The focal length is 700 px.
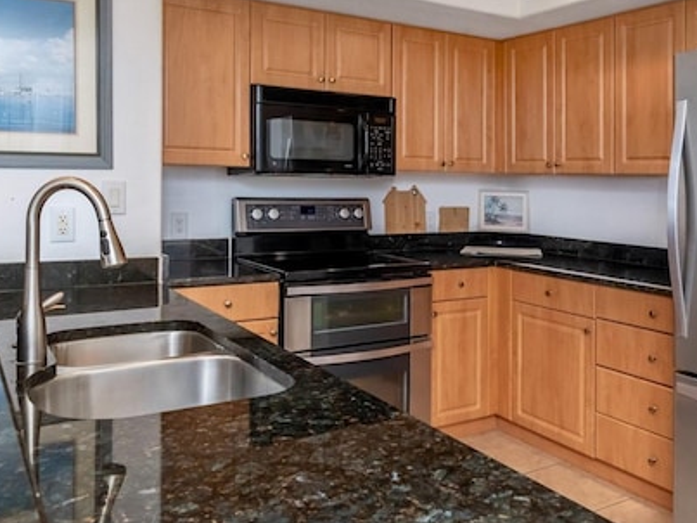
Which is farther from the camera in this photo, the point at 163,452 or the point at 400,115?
the point at 400,115

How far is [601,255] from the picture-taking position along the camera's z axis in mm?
3697

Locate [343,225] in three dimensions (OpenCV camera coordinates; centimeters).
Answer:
(-2, -19, 369)

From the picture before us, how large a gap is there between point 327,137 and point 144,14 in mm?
1037

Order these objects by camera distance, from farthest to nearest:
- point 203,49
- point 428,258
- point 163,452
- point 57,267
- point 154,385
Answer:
point 428,258 → point 203,49 → point 57,267 → point 154,385 → point 163,452

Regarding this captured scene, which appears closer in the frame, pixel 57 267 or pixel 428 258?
pixel 57 267

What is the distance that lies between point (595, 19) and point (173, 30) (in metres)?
1.99

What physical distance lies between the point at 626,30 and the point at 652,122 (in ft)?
1.55

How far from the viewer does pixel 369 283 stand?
313 cm

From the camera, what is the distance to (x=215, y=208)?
11.5ft

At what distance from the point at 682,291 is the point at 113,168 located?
2062 millimetres

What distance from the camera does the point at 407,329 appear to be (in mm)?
3266

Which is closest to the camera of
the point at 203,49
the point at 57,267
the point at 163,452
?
the point at 163,452

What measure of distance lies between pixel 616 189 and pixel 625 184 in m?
0.06

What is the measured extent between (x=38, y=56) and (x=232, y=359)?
149 cm

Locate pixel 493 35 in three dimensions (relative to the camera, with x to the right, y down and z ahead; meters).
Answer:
(0.80, -1.24, 3.82)

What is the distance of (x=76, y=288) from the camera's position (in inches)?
95.9

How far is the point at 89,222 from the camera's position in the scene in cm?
259

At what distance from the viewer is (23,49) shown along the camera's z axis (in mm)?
2439

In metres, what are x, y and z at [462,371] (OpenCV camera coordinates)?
(0.58, 0.55, 3.49)

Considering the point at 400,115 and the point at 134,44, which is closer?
the point at 134,44

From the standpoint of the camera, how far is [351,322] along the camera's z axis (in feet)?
10.2

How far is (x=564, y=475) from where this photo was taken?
3127 millimetres
